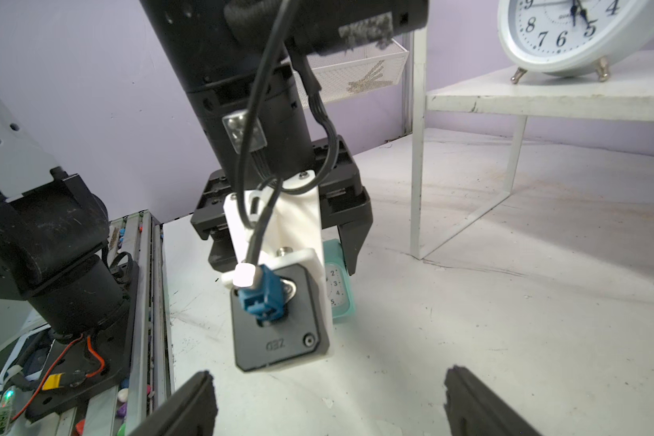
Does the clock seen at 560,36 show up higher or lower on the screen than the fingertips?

In the photo, the clock seen at 560,36 appears higher than the fingertips.

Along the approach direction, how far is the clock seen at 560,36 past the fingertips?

14.2 cm or so.

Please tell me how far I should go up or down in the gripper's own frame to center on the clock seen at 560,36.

The gripper should go 11.6 cm up.

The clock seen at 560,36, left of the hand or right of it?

That's right.

